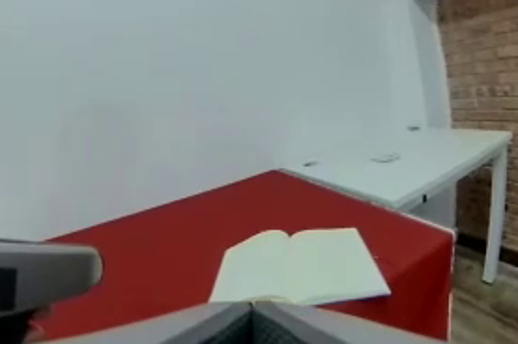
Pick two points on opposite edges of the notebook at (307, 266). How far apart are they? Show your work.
Real size ≈ 29.5 cm
Edges: (218, 269), (374, 265)
Apparent size = √((374 - 218)² + (269 - 265)²) = 156 px
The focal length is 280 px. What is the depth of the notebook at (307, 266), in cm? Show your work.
Distance from the camera = focal length × real size / apparent size = 280 × 29.5 / 156 = 52.9 cm
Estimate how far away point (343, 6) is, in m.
1.251
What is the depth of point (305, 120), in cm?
123.8
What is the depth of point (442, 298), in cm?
49.2
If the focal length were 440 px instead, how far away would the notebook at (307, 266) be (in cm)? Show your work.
Distance from the camera = focal length × real size / apparent size = 440 × 29.5 / 156 = 83.2 cm
